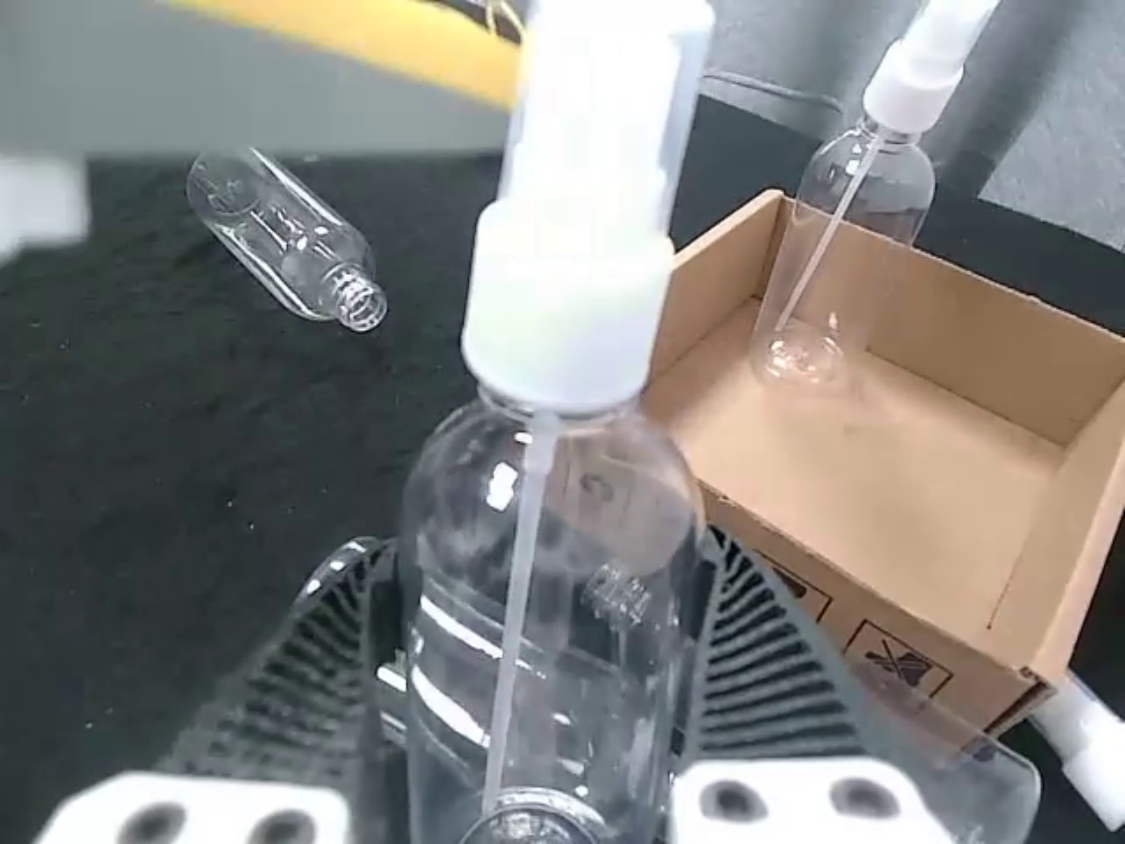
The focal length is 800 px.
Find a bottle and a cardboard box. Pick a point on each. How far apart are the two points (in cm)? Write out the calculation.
Bottle: at (299, 247), depth: about 30.5 cm
Cardboard box: at (939, 514), depth: about 26.7 cm
Difference across the image: about 24.5 cm
Depth difference = 30.5 - 26.7 = 3.8 cm
Total distance = sqrt(difference across the image^2 + depth difference^2) = sqrt(24.5^2 + 3.8^2) = 24.8 cm
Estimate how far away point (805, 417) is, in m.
0.294
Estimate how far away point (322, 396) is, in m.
0.283
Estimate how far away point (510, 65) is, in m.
0.106
